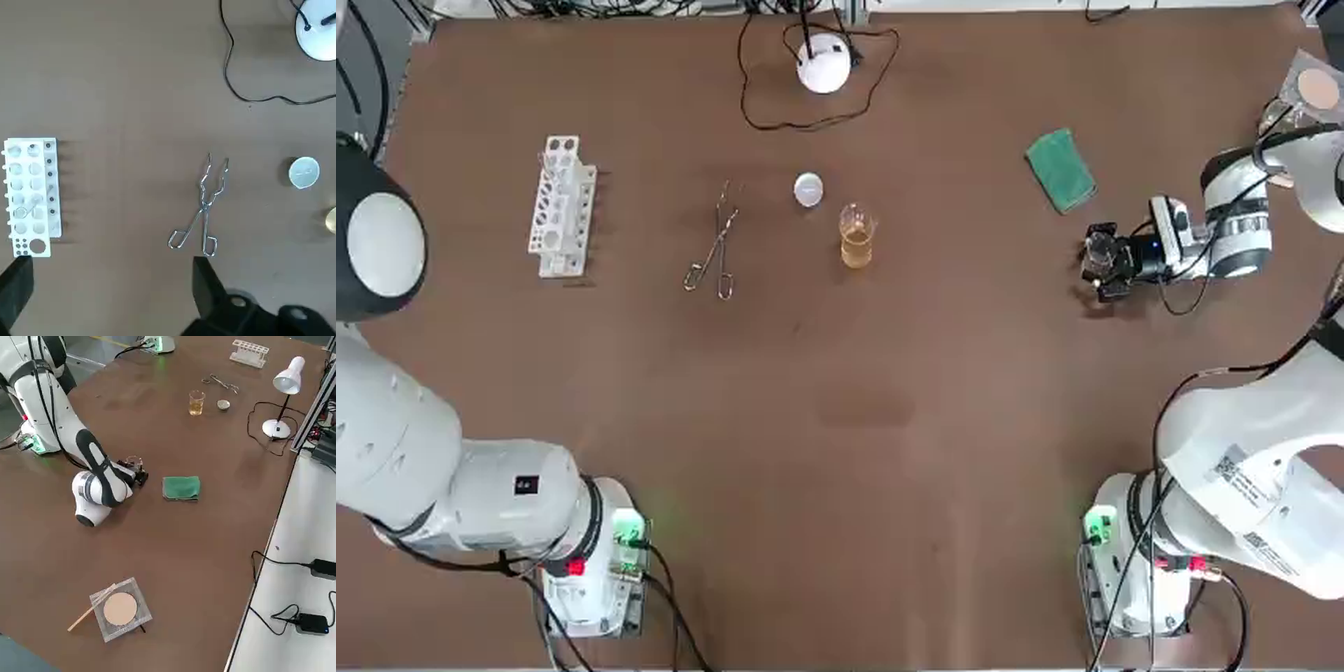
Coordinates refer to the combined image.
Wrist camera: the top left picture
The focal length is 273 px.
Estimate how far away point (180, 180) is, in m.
0.590
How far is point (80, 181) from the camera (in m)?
0.587
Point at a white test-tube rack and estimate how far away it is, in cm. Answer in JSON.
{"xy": [32, 196], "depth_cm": 49.2}
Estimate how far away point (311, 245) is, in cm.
62.5
